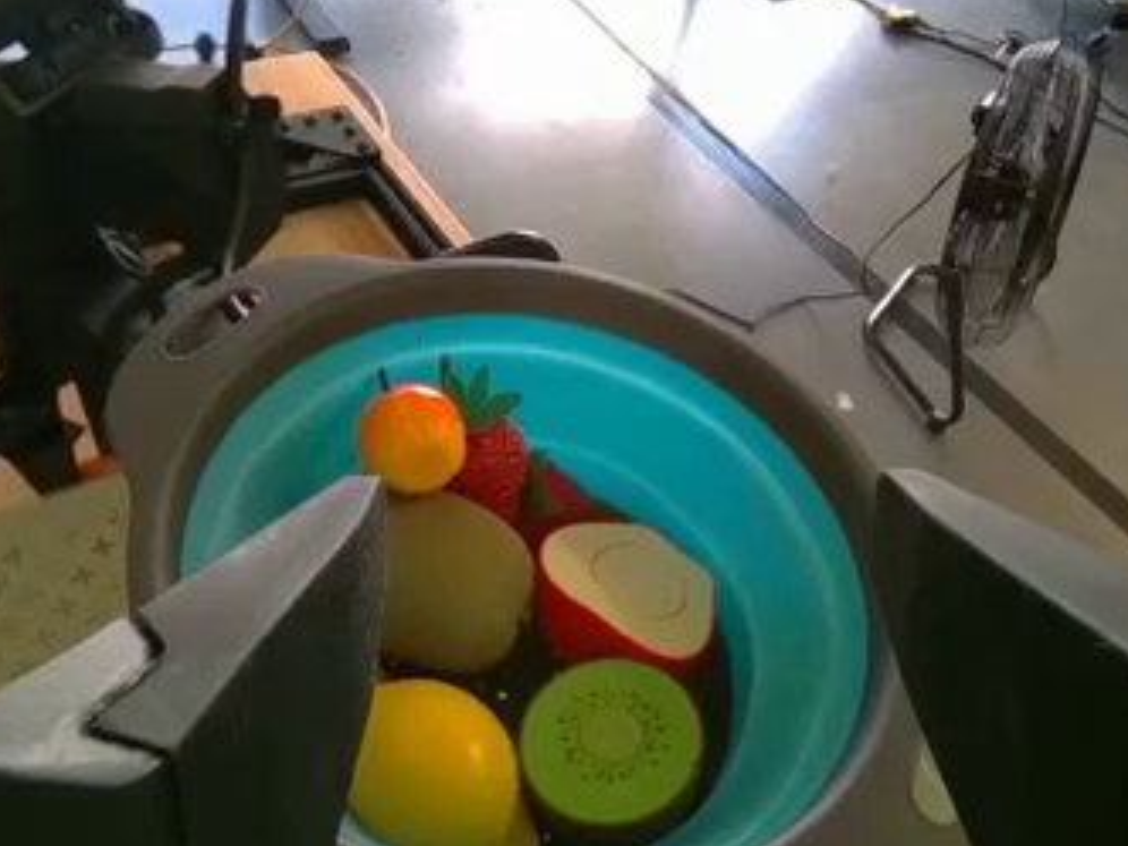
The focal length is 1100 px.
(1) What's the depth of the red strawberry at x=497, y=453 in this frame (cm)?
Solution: 33.2cm
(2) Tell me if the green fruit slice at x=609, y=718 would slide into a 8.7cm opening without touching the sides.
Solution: yes
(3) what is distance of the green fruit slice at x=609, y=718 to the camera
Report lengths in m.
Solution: 0.284m
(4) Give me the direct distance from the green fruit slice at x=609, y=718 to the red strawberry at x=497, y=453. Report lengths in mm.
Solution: 85mm
